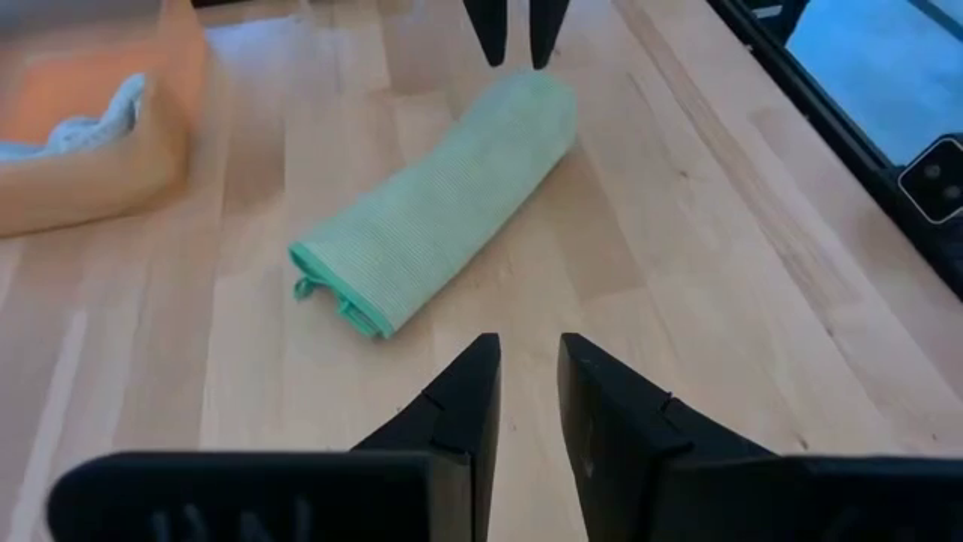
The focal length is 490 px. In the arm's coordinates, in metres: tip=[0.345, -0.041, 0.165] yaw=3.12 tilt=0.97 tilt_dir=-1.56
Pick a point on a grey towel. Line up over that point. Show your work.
Grey towel: at (92, 122)
Where the gripper would land: (519, 507)
Error right in the picture ≈ -0.299 m
Error up in the picture ≈ 0.243 m
Picture right, in the arm's axes = (cos(yaw), sin(yaw)) = (cos(3.12), sin(3.12)) = (-1.000, 0.022)
Picture up, in the arm's axes = (-sin(yaw), cos(yaw)) = (-0.022, -1.000)
Move = error right × picture right + error up × picture up = -0.299 × (-1.000, 0.022) + 0.243 × (-0.022, -1.000) = (0.294, -0.250) m
Goal = tip + move = (0.345, -0.041) + (0.294, -0.250) = (0.639, -0.291) m
Distance to move = √(0.294² + (-0.250)²) = 0.386 m
Lined up to begin with (within 0.02 m)? 0.386 ≥ 0.02, so no
